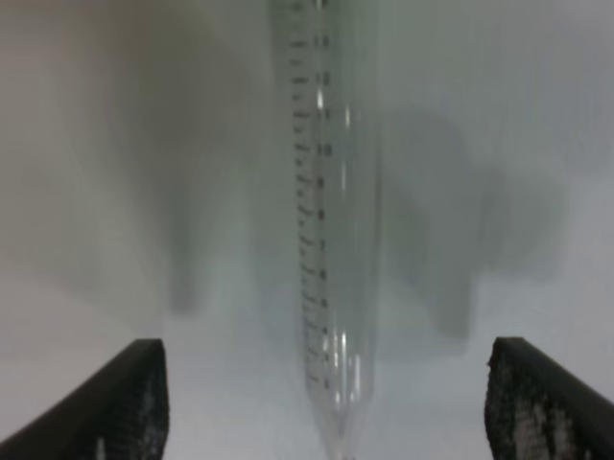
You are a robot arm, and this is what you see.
(1) If I want the jaws centered on the test tube at (332, 241) vertically in the wrist view, how far up or down do I go (cm)?
Solution: up by 1.9cm
(2) What side-to-side motion aligns the claw with the test tube at (332, 241) (cm)?
Solution: right by 0.4cm
